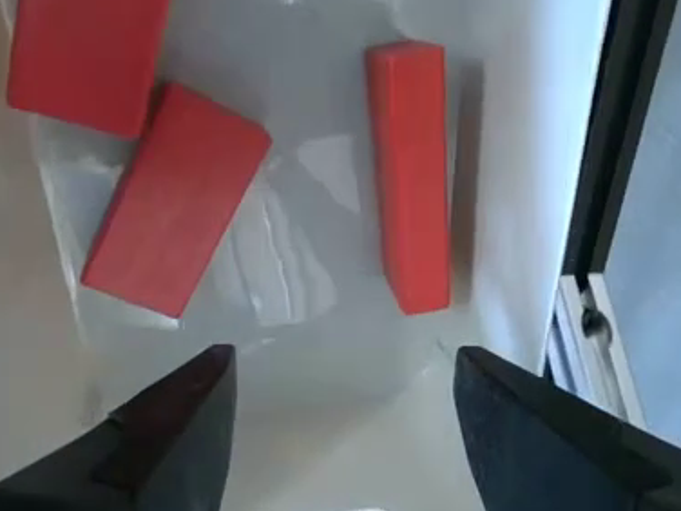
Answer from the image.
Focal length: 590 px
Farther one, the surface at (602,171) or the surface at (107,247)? The surface at (602,171).
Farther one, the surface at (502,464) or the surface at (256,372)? The surface at (256,372).
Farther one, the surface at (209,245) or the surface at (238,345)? The surface at (238,345).
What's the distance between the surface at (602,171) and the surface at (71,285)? About 0.179 meters.
